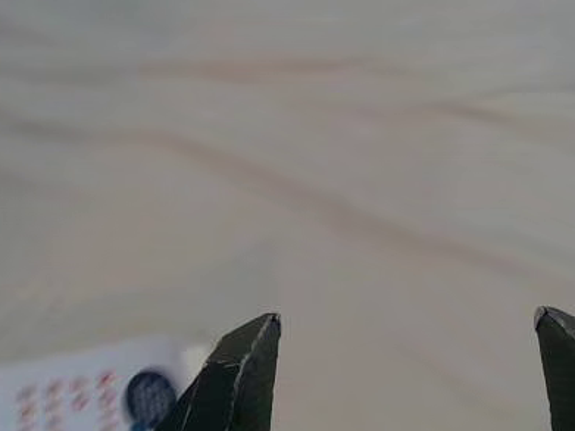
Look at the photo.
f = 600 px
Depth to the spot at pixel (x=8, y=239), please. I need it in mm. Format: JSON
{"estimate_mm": 421}

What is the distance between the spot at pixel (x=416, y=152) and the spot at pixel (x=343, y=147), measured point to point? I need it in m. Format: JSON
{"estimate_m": 0.055}

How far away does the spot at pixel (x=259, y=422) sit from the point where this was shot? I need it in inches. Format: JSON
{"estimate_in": 3.7}

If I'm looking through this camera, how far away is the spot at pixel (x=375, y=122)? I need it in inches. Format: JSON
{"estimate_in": 18.2}

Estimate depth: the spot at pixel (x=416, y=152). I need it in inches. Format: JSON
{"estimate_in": 17.5}

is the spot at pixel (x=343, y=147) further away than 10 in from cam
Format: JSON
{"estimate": true}

